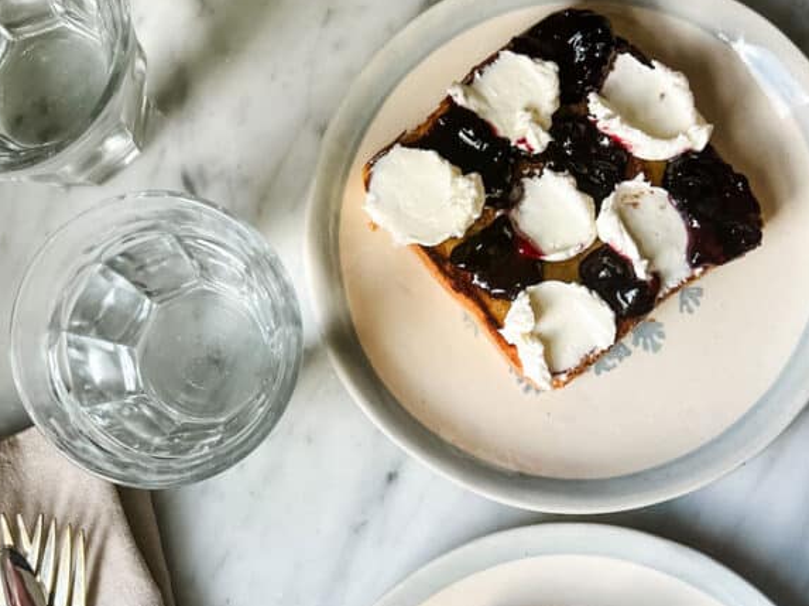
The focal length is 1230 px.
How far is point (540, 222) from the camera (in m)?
0.462
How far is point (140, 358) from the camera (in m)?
0.486
